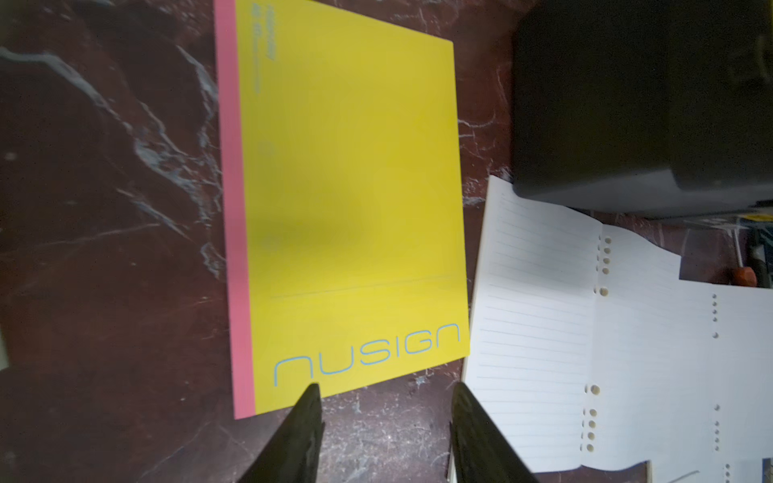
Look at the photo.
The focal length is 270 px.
In the camera image, is the page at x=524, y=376 up or down from the yellow notebook cover at x=342, y=180?

down

Which way — left or right — should the gripper slide to avoid the page?

left

Along the horizontal axis, is the yellow notebook cover at x=342, y=180 right of the end effector?

No.

